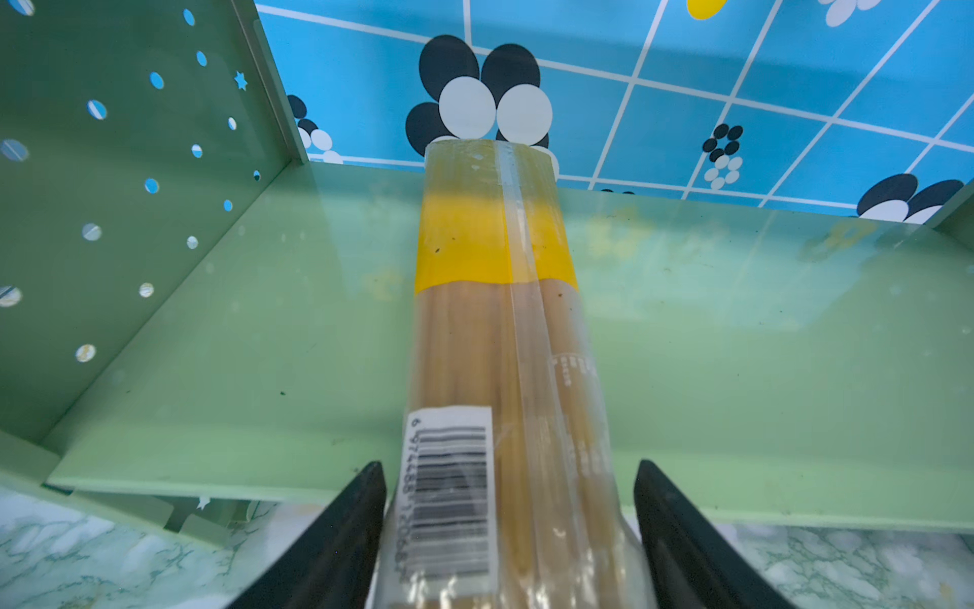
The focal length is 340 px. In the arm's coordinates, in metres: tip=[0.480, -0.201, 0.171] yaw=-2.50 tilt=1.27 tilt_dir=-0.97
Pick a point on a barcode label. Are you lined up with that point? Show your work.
Barcode label: pixel (444, 498)
Going straight down, the gripper lands at: (505, 479)
Error right in the picture ≈ -0.016 m
Error up in the picture ≈ -0.007 m
Picture right, in the arm's axes = (cos(yaw), sin(yaw)) = (cos(-2.50), sin(-2.50)) = (-0.801, -0.598)
Picture up, in the arm's axes = (-sin(yaw), cos(yaw)) = (0.598, -0.801)
Move = error right × picture right + error up × picture up = -0.016 × (-0.801, -0.598) + (-0.007) × (0.598, -0.801) = (0.009, 0.015) m
New position = tip + move = (0.480, -0.201) + (0.009, 0.015) = (0.489, -0.186) m
Distance to move = √(0.009² + 0.015²) = 0.017 m
Lined up (within 0.02 m)? 0.017 < 0.02, so yes
